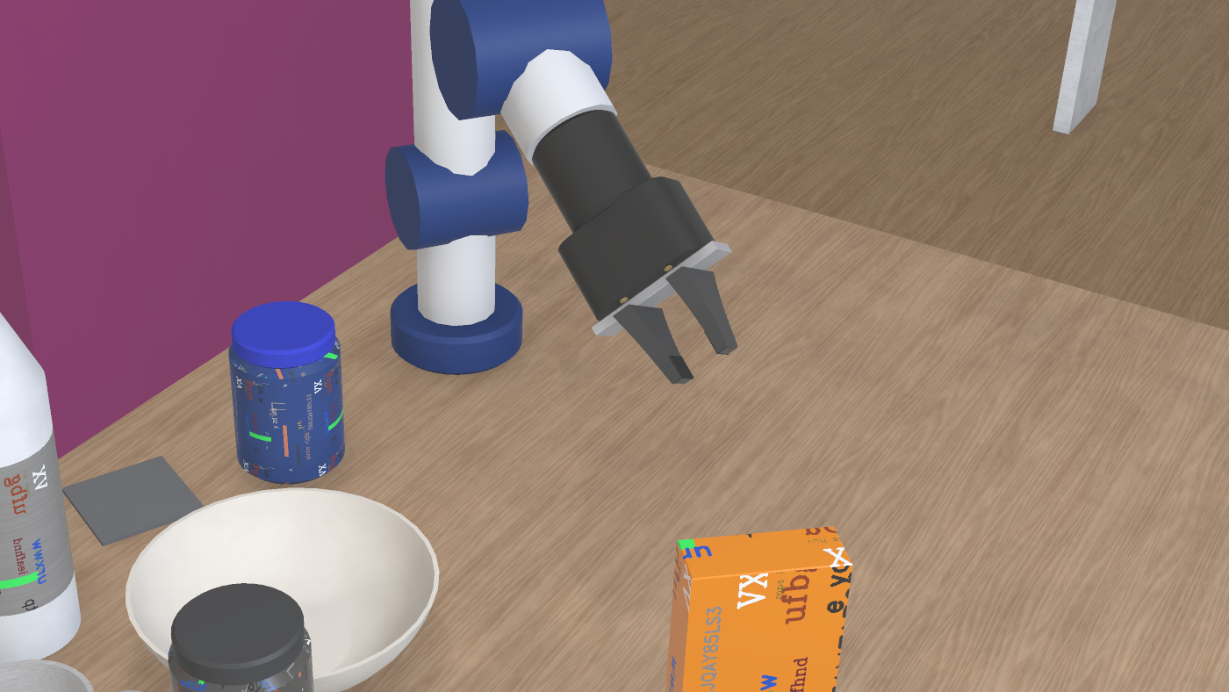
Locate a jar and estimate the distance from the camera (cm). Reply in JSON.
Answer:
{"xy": [287, 392], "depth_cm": 125.4}

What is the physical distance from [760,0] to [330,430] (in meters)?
3.375

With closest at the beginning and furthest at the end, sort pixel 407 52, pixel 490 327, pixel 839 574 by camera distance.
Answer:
pixel 839 574
pixel 490 327
pixel 407 52

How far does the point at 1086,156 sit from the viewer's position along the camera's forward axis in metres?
3.766

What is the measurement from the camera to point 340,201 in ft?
7.954

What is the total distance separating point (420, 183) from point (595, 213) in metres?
0.327

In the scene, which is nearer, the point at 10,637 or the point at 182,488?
the point at 10,637

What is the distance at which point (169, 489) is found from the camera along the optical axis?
1286 mm

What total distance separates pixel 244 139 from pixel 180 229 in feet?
0.473

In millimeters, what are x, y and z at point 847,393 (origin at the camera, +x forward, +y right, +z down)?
(1438, 188, 39)

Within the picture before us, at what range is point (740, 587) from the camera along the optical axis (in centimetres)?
98.4

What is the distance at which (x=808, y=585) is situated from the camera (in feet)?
3.260

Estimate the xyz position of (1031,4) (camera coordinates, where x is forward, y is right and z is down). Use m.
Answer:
(4.540, 1.063, -0.868)

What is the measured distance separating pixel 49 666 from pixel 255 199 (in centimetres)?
130.5

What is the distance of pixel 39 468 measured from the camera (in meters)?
1.073

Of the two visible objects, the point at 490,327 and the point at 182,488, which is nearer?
the point at 182,488

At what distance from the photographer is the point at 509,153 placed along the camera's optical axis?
1.388 meters

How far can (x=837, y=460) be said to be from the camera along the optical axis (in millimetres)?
1357
